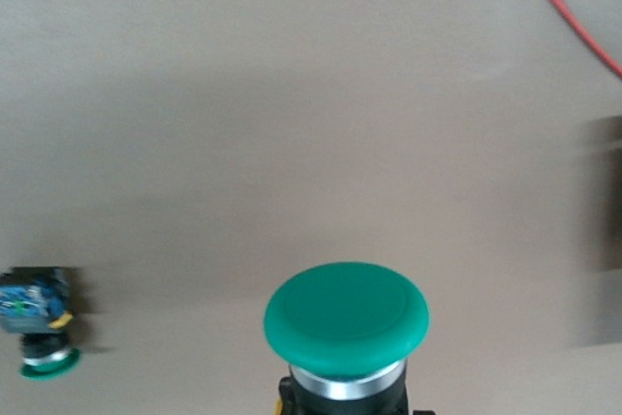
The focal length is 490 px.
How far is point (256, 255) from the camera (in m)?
0.35
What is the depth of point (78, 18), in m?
0.28
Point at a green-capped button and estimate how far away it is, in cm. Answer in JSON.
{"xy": [340, 318], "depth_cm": 10.8}
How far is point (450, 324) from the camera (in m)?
0.39
